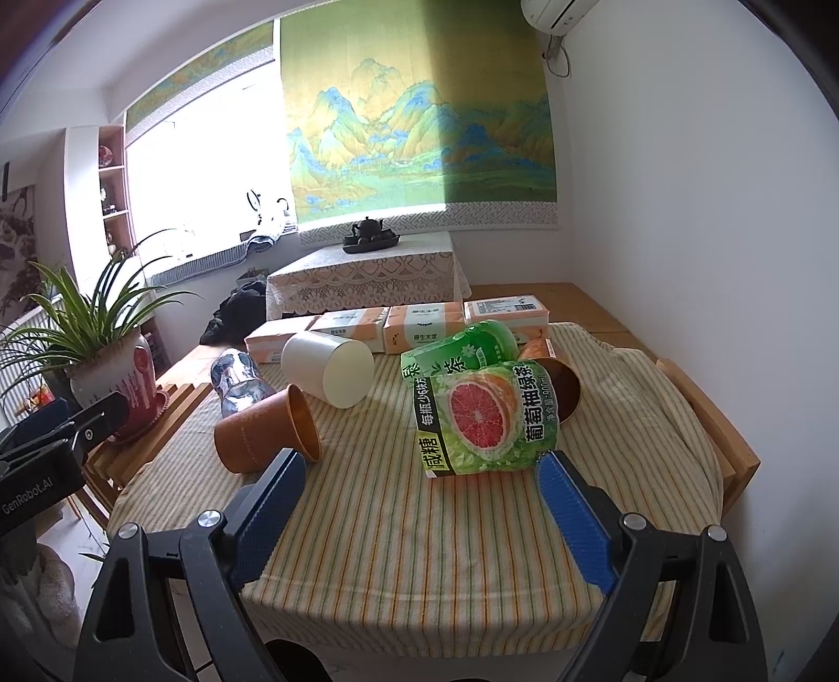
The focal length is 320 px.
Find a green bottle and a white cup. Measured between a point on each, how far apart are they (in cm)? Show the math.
Green bottle: at (485, 344), depth ≈ 33.5 cm
White cup: at (330, 368), depth ≈ 32.0 cm
Offset in the image plane ≈ 16.1 cm
Depth offset = 33.5 − 32.0 = 1.5 cm
Total distance = √(offset in the image plane² + depth offset²) = √(16.1² + 1.5²) = 16.2 cm
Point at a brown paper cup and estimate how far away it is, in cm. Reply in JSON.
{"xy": [249, 439], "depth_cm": 24.1}
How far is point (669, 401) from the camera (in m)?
0.304
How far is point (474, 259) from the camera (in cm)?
173.9
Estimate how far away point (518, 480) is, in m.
0.242
